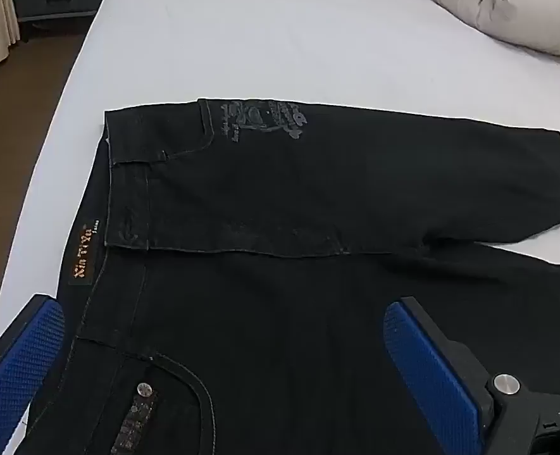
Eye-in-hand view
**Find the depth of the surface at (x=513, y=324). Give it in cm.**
About 37.6 centimetres.

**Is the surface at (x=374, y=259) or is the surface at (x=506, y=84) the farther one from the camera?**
The surface at (x=506, y=84).

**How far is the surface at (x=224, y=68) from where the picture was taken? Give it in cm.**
About 57.2 centimetres.

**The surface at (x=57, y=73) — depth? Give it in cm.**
About 142.3 centimetres.

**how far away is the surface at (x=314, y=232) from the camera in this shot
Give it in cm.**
About 39.6 centimetres.

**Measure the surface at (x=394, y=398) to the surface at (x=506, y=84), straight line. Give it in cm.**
About 80.4 centimetres.

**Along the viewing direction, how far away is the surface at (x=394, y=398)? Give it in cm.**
About 31.0 centimetres.

